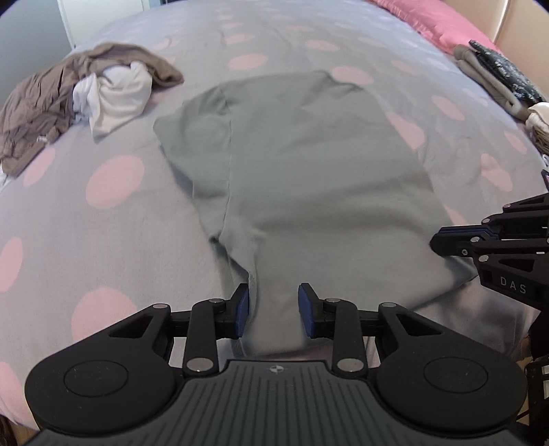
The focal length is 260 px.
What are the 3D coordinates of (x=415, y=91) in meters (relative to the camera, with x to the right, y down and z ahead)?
(0.244, -0.243, 0.357)

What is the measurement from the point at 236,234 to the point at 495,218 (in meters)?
0.21

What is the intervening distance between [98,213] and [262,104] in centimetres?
20.2

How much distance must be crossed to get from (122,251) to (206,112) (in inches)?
6.44

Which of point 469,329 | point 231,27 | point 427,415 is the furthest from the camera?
point 231,27

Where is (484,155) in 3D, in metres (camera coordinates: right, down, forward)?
(0.318, -0.113, 0.284)

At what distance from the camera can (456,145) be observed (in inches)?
11.23

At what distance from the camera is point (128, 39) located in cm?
53.0

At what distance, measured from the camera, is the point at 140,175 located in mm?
234

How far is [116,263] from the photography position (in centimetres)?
18.8

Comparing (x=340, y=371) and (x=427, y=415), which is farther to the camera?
(x=340, y=371)

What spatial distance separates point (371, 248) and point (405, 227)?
0.04 meters

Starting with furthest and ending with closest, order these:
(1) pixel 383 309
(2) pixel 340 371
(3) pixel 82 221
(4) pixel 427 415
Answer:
(3) pixel 82 221 → (1) pixel 383 309 → (2) pixel 340 371 → (4) pixel 427 415

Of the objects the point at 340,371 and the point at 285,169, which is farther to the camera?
the point at 285,169

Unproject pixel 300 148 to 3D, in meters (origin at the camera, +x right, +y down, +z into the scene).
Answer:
(0.021, -0.072, 0.221)

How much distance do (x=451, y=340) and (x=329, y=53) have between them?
1.695 ft

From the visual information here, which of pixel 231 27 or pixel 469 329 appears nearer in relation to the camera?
pixel 469 329

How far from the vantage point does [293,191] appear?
200mm

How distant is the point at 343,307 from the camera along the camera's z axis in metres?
0.10

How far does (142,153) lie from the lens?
249 mm

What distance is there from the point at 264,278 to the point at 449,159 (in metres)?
0.28

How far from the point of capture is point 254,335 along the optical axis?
0.16m

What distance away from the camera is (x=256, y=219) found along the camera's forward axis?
0.19 metres
